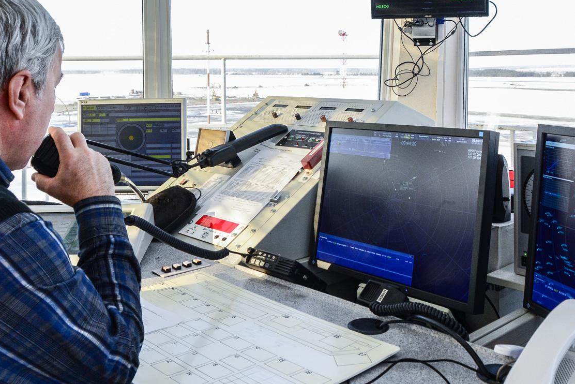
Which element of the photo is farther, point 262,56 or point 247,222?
point 262,56

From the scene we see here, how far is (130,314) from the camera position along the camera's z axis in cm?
96

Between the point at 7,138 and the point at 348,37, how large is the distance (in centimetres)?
411

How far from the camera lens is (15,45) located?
90 cm

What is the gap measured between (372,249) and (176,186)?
2.58ft

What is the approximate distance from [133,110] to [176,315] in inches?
51.4

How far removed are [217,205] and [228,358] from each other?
828mm

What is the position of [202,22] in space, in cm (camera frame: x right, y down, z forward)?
(-57, -114, 421)

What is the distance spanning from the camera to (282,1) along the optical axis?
16.1 ft

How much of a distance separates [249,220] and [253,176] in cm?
21

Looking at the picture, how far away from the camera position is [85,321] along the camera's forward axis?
0.84 metres

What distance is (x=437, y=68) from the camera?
3.68 metres

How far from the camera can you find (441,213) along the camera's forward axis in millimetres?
1314

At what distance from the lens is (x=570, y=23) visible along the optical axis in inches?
158

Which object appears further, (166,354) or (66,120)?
(66,120)

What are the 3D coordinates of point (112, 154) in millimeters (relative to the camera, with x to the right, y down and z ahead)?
(-671, -142, 2371)

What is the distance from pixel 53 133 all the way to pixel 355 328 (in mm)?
692

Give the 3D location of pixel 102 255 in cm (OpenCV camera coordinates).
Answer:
(-30, 10, 99)

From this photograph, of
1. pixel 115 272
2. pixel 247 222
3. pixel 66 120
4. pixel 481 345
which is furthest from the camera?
pixel 66 120

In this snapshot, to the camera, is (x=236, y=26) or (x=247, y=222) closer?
(x=247, y=222)

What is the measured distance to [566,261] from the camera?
1099 millimetres

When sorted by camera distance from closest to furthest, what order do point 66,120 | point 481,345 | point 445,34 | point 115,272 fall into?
1. point 115,272
2. point 481,345
3. point 66,120
4. point 445,34

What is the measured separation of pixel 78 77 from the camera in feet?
11.5
